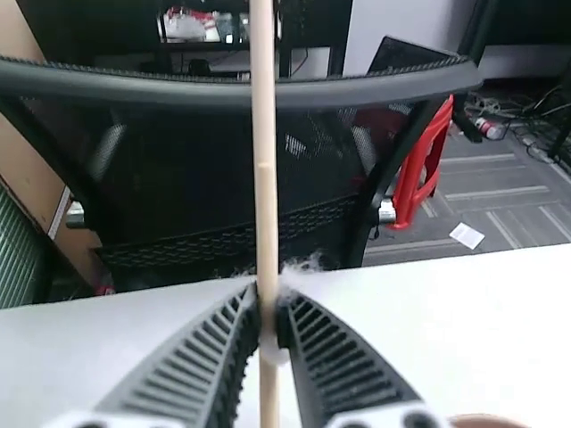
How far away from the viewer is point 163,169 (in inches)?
18.51

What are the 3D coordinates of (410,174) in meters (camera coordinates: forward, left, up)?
(1.397, -0.435, 0.142)

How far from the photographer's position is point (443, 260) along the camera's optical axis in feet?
1.426

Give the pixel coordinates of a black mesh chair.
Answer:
[223, 151]

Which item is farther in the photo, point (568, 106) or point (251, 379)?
point (568, 106)

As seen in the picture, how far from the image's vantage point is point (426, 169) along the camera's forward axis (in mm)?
1645

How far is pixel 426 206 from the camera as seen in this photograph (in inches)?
65.08

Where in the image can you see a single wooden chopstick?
(263, 134)

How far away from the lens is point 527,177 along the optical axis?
182.6cm

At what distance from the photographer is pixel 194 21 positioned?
1210 millimetres

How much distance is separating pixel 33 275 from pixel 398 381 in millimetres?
1219

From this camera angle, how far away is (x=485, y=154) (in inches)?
76.67

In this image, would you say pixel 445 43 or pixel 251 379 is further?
pixel 445 43

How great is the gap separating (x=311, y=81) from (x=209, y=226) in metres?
0.312

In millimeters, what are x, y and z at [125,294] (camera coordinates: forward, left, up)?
(388, 154, -76)

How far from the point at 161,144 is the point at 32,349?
0.223 metres

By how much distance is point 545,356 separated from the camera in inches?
13.97

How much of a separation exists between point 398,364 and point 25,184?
3.307 ft

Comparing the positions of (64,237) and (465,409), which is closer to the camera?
(465,409)

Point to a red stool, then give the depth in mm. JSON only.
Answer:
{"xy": [423, 157], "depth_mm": 1379}
